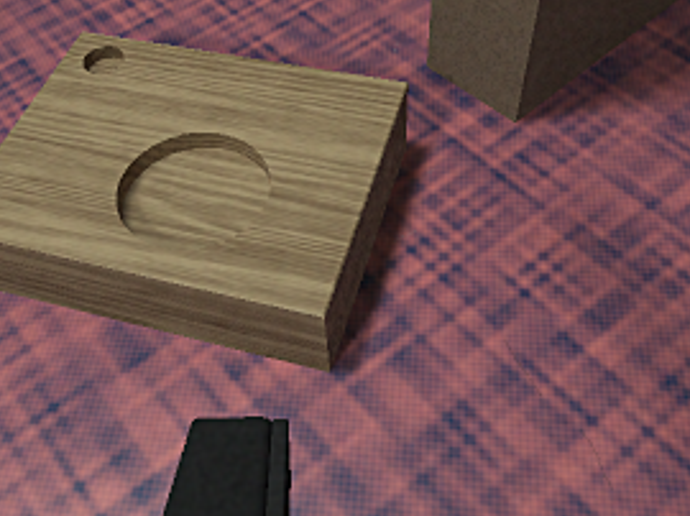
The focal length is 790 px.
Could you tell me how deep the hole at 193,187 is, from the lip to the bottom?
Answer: 0.006 m
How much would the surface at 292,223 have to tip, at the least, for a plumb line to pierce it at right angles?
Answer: 0 degrees
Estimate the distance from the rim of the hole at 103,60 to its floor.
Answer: 0.005 m
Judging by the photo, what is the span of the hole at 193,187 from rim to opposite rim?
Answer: 0.042 m
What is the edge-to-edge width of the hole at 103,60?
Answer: 0.013 m
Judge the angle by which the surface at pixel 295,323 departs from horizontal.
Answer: 89 degrees
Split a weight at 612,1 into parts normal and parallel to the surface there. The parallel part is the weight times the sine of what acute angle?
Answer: 90 degrees
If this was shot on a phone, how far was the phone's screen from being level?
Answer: 37 degrees
